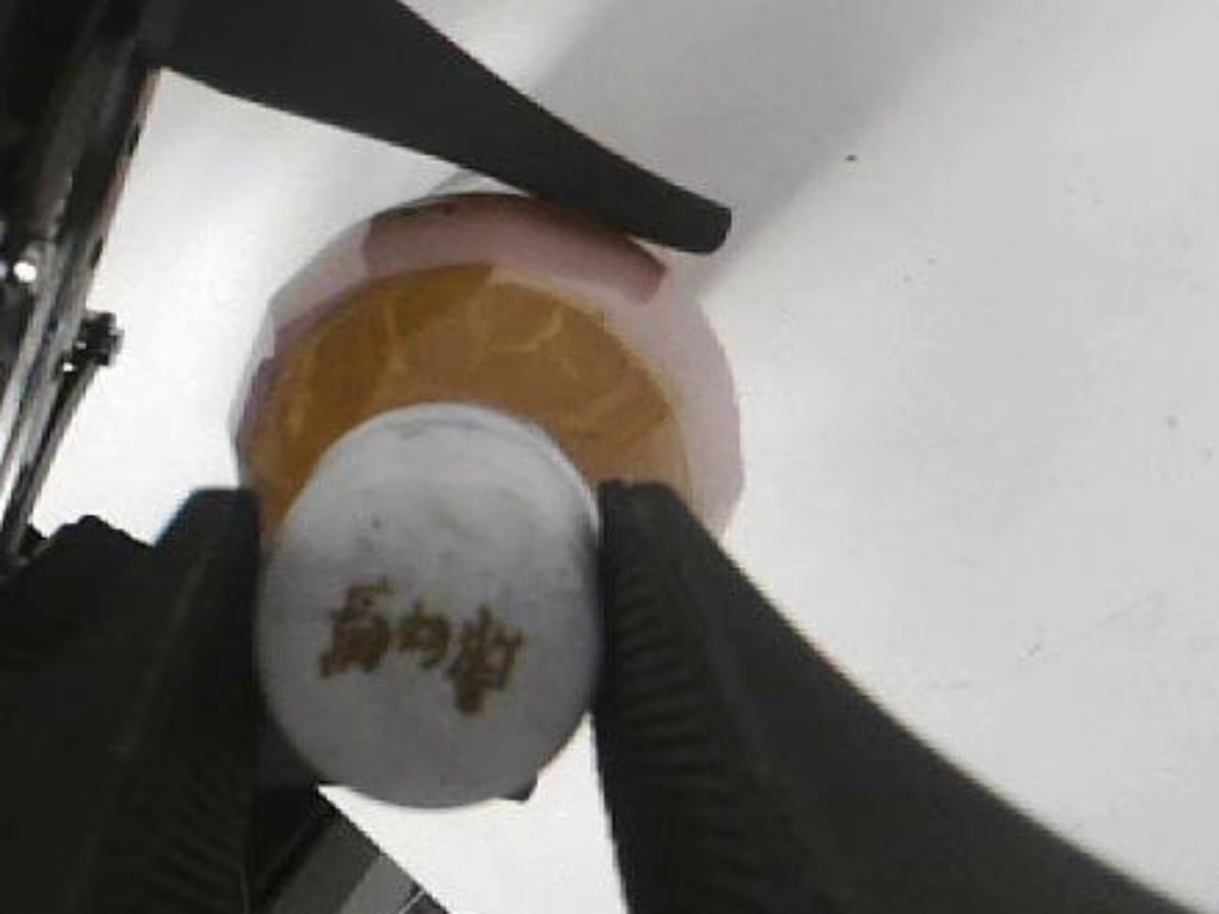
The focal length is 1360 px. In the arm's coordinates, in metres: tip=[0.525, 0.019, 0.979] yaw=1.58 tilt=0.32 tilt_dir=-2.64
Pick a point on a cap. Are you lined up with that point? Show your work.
Cap: pixel (425, 635)
Spot straight below the gripper: (434, 587)
Error right in the picture ≈ 0.001 m
Error up in the picture ≈ 0.002 m
Picture right, in the arm's axes = (cos(yaw), sin(yaw)) = (cos(1.58), sin(1.58)) = (-0.009, 1.000)
Picture up, in the arm's axes = (-sin(yaw), cos(yaw)) = (-1.000, -0.009)
Move = error right · picture right + error up · picture up = 0.001 · (-0.009, 1.000) + 0.002 · (-1.000, -0.009) = (-0.002, 0.001) m
Goal = tip + move = (0.525, 0.019) + (-0.002, 0.001) = (0.523, 0.020) m
Distance to move = √((-0.002)² + 0.001²) = 0.002 m
Lined up (within 0.02 m)? 0.002 < 0.02, so yes
